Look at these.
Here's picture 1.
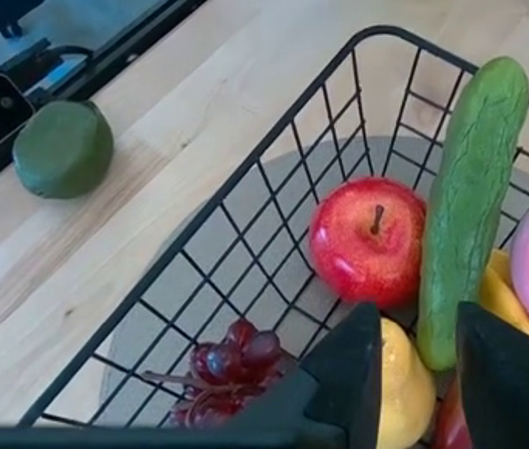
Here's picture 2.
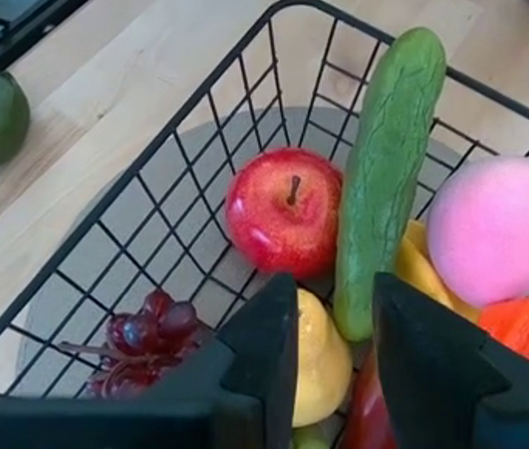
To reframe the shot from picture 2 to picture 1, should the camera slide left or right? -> Left
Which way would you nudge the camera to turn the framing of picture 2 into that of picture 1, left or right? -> Left
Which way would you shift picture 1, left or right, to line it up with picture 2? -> Left
